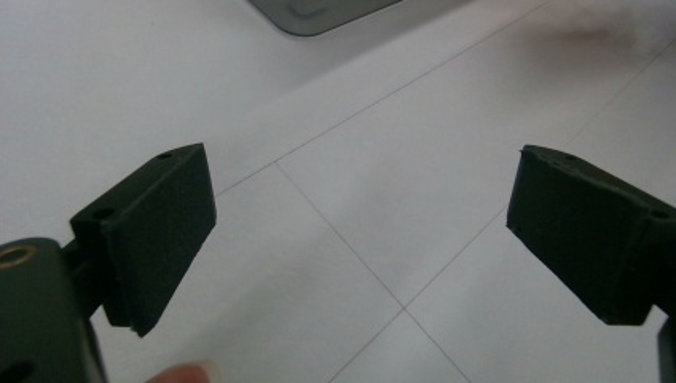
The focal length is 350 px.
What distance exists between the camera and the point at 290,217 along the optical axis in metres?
0.16

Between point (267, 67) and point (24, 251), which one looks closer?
point (24, 251)

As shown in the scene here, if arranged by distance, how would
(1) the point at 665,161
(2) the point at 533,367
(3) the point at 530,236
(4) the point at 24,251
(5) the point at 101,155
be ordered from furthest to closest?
1. (1) the point at 665,161
2. (5) the point at 101,155
3. (2) the point at 533,367
4. (3) the point at 530,236
5. (4) the point at 24,251

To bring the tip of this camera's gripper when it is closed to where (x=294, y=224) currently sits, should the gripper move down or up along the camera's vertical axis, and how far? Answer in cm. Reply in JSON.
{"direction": "down", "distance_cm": 2.0}

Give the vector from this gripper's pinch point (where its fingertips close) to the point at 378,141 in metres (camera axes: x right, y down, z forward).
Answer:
(0.018, -0.023, 0.085)

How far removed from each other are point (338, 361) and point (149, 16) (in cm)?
22.9

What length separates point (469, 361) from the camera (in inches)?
5.53

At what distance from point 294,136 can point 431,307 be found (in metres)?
0.11

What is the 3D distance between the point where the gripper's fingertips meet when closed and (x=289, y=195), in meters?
0.07

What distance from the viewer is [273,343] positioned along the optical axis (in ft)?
0.44

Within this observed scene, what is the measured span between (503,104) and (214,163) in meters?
0.18

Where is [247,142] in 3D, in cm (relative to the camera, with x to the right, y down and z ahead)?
(-4.7, -2.5, 17.9)

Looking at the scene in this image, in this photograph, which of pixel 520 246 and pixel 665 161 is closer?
pixel 520 246

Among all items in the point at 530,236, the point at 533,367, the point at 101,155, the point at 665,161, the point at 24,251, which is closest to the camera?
the point at 24,251

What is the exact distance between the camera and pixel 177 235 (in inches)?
3.12

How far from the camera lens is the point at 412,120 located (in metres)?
0.20

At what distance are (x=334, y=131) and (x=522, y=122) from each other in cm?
12.2

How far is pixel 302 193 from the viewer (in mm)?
169

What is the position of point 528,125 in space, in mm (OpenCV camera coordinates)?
(120, -42, 217)

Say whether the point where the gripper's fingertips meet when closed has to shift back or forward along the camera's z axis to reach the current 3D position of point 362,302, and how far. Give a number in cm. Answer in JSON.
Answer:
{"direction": "forward", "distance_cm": 3.9}

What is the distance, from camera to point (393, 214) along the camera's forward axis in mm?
170

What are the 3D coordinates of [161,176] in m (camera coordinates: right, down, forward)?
(-0.038, -0.003, 0.074)

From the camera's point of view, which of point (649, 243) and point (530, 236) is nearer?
point (649, 243)

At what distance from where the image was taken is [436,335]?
0.472 feet

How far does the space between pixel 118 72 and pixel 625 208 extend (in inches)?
8.96

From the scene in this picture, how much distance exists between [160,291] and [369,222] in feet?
0.35

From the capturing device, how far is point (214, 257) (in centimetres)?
14.7
